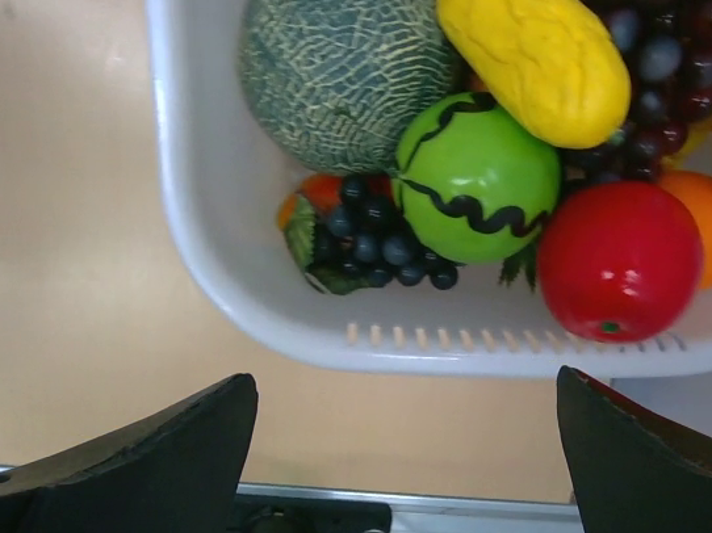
### As a diptych made by cutting this image in two, which panel shows the dark round fruit at (702,67), left or right?
right

### For a person facing the camera, which one is on their right, the dark round fruit at (702,67) or the grey-green fruit at (339,70)?
the grey-green fruit

### Would a person facing the camera see the bumpy green fruit at (477,184) to the left of the grey-green fruit at (339,70)?
yes

### If the bumpy green fruit at (477,184) were slid sideways to the nearer side edge of the photo, which edge would it reach, right or left?
right

